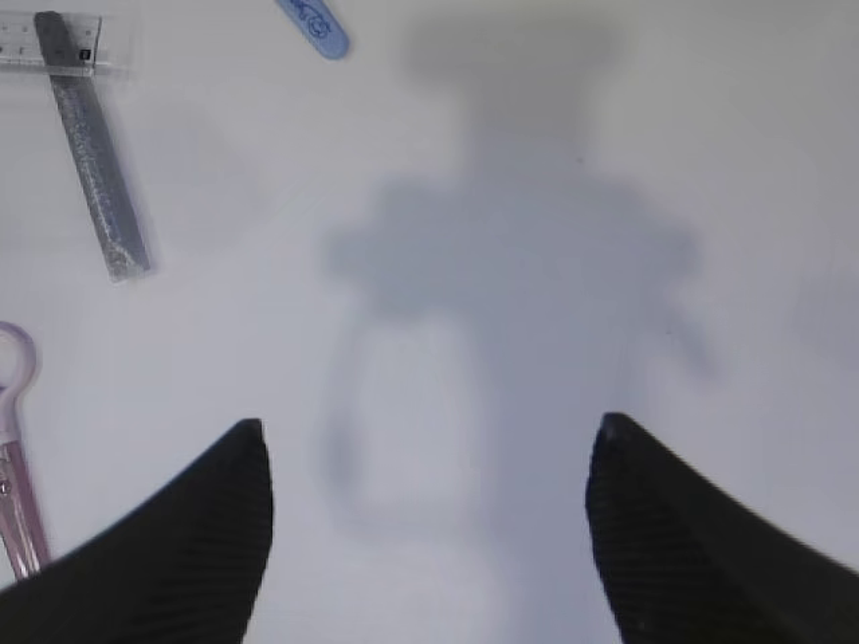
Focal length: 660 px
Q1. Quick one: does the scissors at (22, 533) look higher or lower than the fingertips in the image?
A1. lower

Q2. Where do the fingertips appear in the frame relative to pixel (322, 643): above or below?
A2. above

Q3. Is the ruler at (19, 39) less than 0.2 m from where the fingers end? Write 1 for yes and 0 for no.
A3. 0

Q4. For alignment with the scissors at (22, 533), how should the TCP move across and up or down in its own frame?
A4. 0.180 m left; 0.147 m down

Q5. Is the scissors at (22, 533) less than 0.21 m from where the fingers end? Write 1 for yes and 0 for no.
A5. 0

